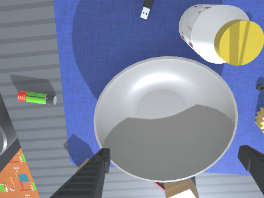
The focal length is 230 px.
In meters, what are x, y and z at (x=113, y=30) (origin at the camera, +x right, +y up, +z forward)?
(-0.023, 0.085, 0.291)

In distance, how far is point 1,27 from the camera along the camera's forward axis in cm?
29.6

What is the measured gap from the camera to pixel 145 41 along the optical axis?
29.4 cm

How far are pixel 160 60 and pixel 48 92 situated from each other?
16.8cm

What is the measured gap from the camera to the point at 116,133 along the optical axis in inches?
12.90

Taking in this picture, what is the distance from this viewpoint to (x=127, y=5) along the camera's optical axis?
279 mm

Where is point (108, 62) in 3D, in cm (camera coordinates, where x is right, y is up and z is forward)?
(-3.1, 4.9, 30.7)

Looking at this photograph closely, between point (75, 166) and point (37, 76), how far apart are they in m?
0.16

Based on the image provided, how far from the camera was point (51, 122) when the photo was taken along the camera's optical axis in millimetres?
346

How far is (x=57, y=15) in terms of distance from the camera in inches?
11.31

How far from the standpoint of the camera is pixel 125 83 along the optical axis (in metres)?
0.30

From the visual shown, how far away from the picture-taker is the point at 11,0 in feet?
0.93

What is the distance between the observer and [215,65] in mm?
301

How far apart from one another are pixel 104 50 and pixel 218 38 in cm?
17.1

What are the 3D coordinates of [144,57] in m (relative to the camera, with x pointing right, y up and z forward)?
(0.017, 0.054, 0.302)
